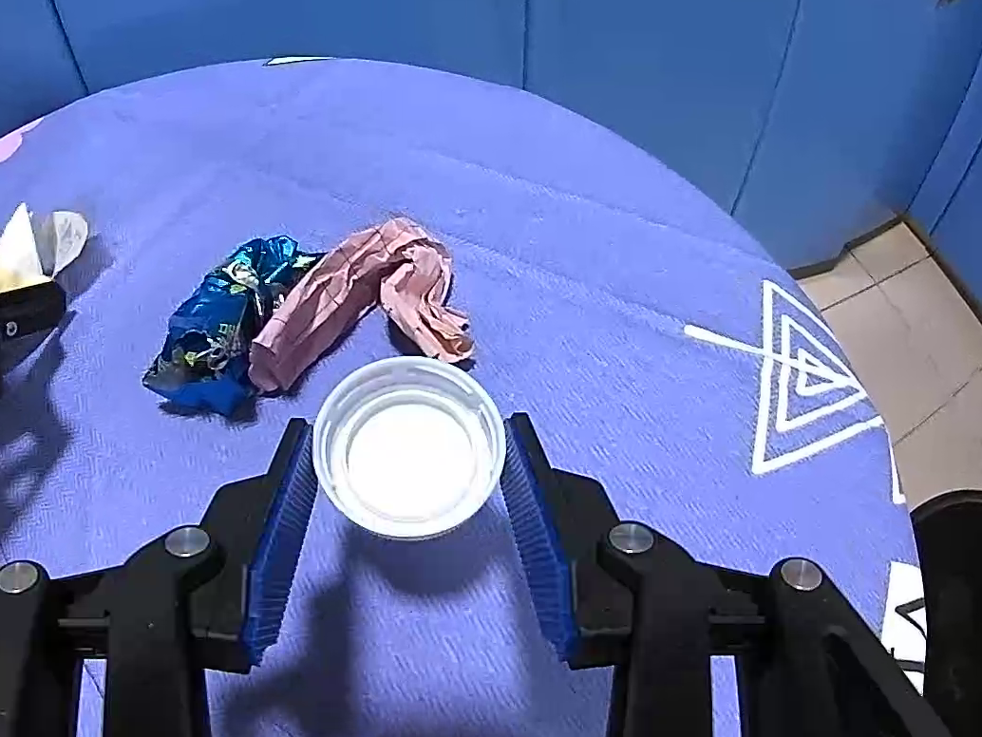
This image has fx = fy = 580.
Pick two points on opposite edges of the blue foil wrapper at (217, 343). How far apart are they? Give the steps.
True size ≈ 6.7 cm
Edge pixels: (186, 409), (270, 237)
Size in the image = √((270 - 186)² + (409 - 237)²) = 191 px
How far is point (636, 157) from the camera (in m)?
0.262
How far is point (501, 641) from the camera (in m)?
0.134
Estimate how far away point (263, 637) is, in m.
0.069
